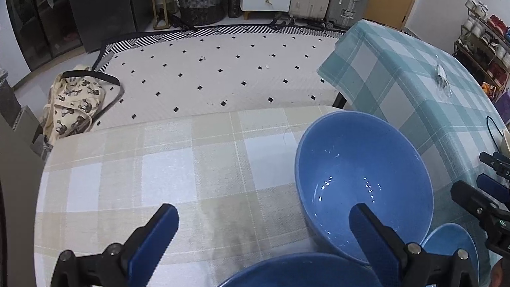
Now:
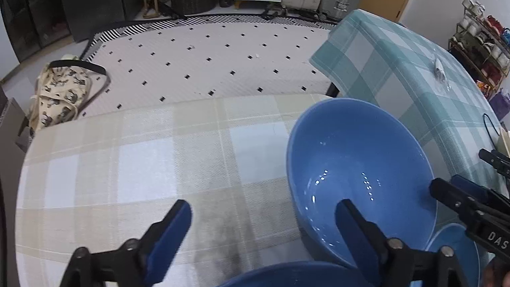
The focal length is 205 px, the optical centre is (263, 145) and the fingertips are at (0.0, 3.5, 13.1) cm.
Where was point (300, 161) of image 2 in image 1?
[307, 168]
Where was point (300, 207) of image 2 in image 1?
[308, 209]
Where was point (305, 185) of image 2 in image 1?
[313, 190]
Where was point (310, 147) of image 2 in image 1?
[317, 156]
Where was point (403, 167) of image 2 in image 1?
[403, 173]
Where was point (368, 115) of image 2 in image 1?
[371, 126]
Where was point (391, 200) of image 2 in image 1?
[392, 202]
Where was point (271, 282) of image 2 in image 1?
[279, 273]
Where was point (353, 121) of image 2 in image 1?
[355, 131]
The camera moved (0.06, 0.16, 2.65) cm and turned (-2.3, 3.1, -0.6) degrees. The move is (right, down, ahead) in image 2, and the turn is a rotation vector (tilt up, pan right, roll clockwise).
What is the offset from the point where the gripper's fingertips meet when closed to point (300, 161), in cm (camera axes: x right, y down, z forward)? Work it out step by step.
Same point in image 1: (307, 168)
Lens distortion: small
Without the rotation = (307, 168) rotated by (2.3, -3.1, 0.6) degrees = (295, 160)
Parallax in x = 295 - 300 = -5 px, too small to triangulate
Estimated depth ≈ 17.4 cm
Right of the camera = (x - centre x) · depth / focal length = (300 - 263) · 17.4 / 205 = 3.1 cm
Down from the camera = (y - centre y) · depth / focal length = (161 - 145) · 17.4 / 205 = 1.4 cm
Offset = (right, down, depth) - fingertips = (3.1, 1.4, 17.4) - (0.0, 3.5, 13.1) = (3.1, -2.1, 4.3) cm
Would the fingertips close on that exact spot? no
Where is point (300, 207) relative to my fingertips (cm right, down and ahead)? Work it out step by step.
Same point in image 1: (308, 209)
Lens distortion: too large to triangulate
Estimated depth ≈ 12.7 cm
Right of the camera ≈ 2.4 cm
Down from the camera ≈ 4.0 cm
Offset = (right, down, depth) - fingertips = (2.4, 4.0, 12.7) - (0.0, 3.5, 13.1) = (2.4, 0.5, -0.4) cm
Would the fingertips close on that exact spot? maybe
